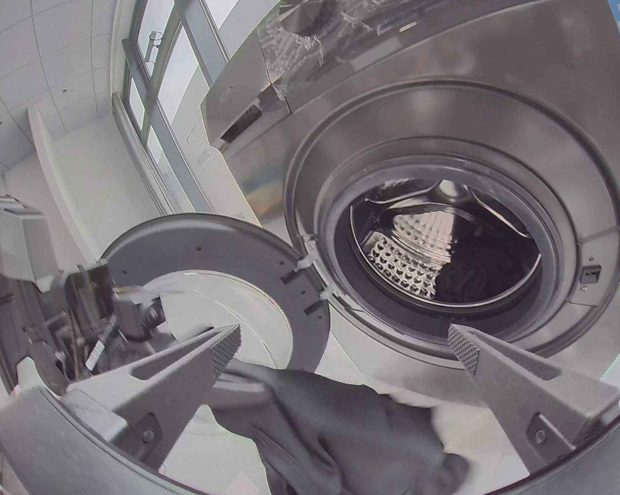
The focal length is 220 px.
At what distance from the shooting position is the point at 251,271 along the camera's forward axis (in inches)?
13.89

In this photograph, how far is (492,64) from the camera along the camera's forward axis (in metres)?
0.089

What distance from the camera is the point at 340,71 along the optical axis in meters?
0.160

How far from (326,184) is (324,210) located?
41mm

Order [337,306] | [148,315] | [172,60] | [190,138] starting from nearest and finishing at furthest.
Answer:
[148,315]
[337,306]
[172,60]
[190,138]

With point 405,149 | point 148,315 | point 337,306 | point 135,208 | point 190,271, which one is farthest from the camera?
point 135,208

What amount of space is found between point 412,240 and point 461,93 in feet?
1.680

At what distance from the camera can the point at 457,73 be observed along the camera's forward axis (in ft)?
0.357

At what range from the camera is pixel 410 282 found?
547 mm

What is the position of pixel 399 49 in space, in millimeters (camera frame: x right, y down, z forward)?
(66, -151, 120)

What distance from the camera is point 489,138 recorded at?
5.09 inches

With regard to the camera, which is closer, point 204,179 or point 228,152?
point 228,152

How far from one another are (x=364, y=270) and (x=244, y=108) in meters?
0.335

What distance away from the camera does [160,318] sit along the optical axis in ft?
0.514

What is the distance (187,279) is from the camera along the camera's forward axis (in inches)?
12.95

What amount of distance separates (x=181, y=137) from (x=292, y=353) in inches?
97.54

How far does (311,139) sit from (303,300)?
26.3cm

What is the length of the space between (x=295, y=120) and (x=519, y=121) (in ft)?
0.722

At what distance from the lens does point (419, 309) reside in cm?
39.0

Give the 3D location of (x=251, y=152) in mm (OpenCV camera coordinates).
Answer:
(-92, -141, 316)

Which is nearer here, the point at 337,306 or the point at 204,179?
the point at 337,306

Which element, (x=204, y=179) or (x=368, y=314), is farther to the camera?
(x=204, y=179)

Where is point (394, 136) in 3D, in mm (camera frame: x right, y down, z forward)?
(78, -103, 182)
